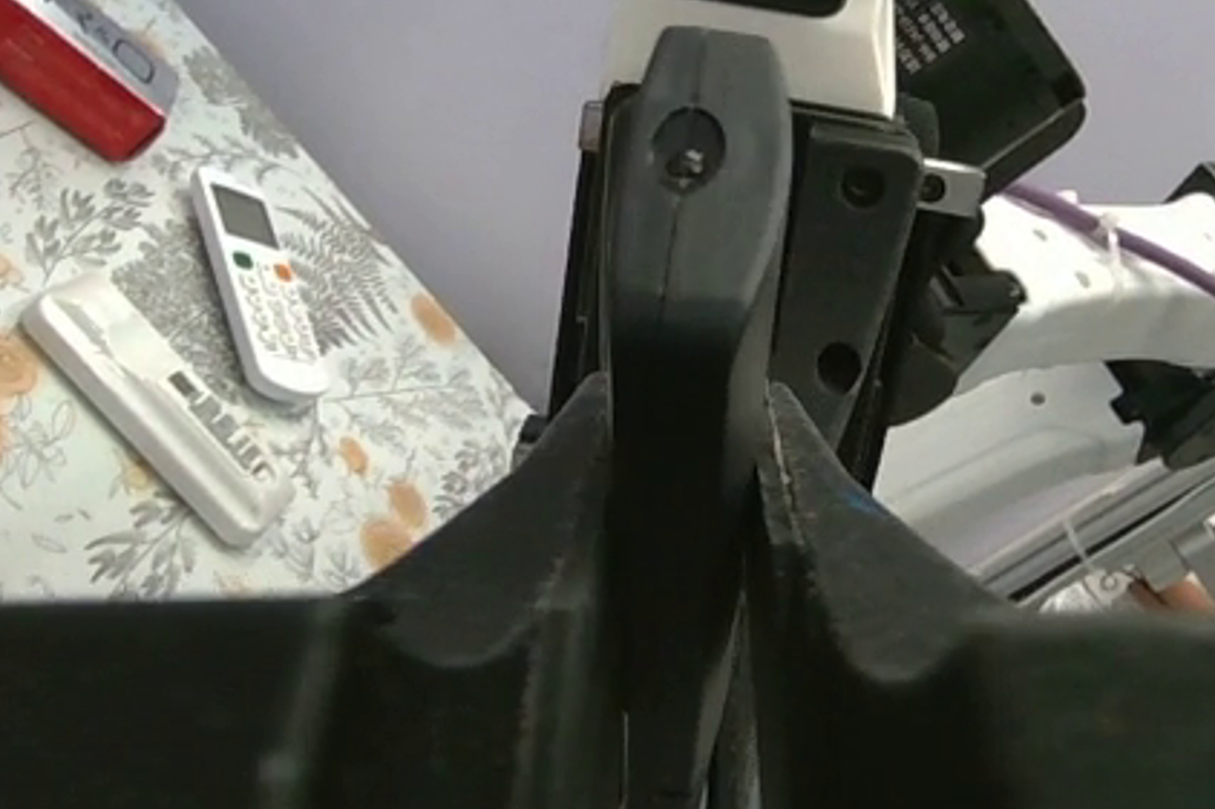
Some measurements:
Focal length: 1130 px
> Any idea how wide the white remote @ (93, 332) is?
1.5 inches
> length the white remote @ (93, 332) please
5.1 inches
